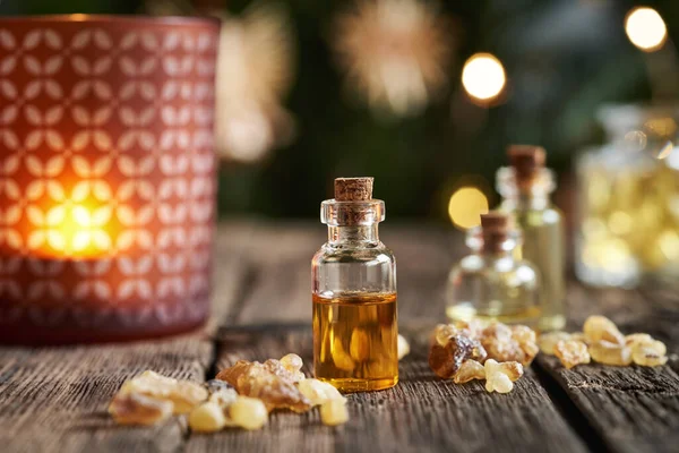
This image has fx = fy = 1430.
From where the picture was taken, the blurred glass bottle at [538, 227] is about 43.2 cm away.
The true width of the clear glass bottle at [354, 293] is 2.0 cm.
In this image, the depth of the amber resin piece at [267, 384] is roughly 32.6 cm.
The estimate for the length of the clear glass bottle at [354, 293] is 5.2 cm.
